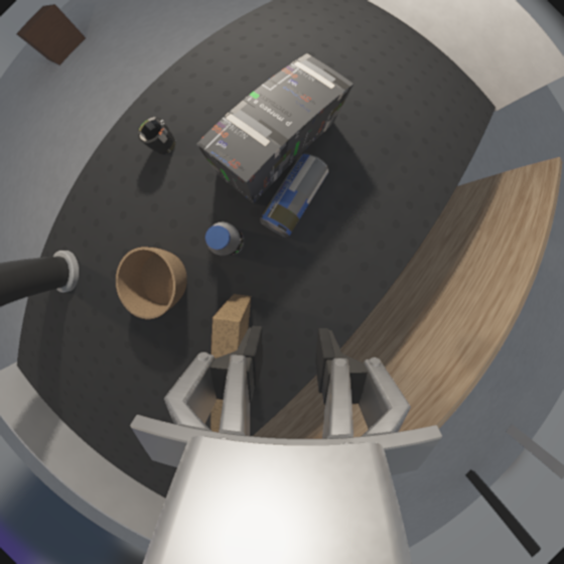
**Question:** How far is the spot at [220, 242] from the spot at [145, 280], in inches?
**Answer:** Around 8.1 inches.

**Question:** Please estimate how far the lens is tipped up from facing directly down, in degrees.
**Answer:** Around 7°.

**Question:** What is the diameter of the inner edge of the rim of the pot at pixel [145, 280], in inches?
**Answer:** Around 4.1 inches.

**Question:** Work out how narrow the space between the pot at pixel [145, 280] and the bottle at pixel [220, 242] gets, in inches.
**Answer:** Around 2.6 inches.

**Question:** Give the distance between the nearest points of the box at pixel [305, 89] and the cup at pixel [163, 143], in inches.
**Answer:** Around 4.0 inches.

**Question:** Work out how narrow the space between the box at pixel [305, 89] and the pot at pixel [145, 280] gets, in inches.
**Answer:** Around 5.9 inches.

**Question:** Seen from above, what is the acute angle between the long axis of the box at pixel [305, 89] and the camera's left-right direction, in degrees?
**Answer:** Around 49°.

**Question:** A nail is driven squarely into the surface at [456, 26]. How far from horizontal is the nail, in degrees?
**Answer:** Around 0°.

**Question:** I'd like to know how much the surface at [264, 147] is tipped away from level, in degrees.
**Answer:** Around 0°.

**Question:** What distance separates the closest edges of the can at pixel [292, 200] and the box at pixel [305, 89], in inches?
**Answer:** Around 0.3 inches.

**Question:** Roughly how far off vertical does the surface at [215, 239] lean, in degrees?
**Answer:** Around 90°.

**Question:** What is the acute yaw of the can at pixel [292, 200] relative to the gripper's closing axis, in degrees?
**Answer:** Around 60°.

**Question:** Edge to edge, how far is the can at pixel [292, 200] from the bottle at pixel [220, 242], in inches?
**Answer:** Around 1.4 inches.

